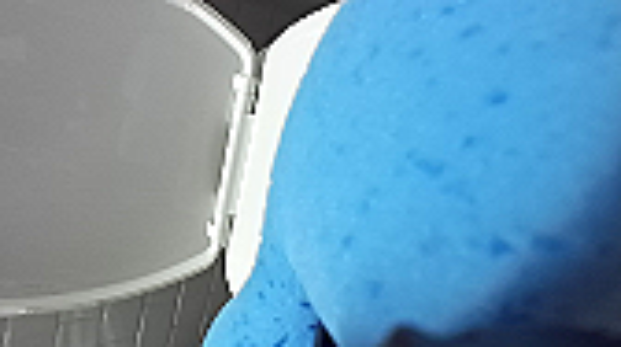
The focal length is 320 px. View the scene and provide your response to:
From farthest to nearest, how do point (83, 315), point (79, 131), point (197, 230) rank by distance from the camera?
point (83, 315)
point (197, 230)
point (79, 131)

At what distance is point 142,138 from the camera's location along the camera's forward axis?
370mm

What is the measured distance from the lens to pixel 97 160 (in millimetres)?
351

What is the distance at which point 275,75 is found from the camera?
14.39 inches

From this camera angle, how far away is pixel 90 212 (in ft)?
1.186

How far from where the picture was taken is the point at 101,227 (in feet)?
1.220

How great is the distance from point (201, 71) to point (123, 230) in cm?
21.2

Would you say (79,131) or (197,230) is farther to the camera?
(197,230)

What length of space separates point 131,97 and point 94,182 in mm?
103

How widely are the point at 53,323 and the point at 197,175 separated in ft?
1.870

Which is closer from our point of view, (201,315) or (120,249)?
(120,249)

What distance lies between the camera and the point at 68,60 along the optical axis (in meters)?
0.311

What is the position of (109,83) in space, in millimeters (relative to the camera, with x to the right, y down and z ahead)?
(-202, -98, 336)

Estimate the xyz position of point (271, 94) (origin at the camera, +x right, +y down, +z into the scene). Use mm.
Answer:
(-35, -95, 372)

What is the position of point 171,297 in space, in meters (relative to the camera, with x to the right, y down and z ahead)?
(-0.330, 0.307, 0.819)

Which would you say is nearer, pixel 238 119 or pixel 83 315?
pixel 238 119

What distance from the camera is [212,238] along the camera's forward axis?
43.3 centimetres

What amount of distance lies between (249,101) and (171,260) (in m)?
0.230

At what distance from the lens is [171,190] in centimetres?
40.2

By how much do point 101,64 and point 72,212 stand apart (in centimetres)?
16.3

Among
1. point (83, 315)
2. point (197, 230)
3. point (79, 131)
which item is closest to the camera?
point (79, 131)

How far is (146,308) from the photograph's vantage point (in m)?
0.792

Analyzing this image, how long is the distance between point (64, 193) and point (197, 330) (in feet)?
2.263
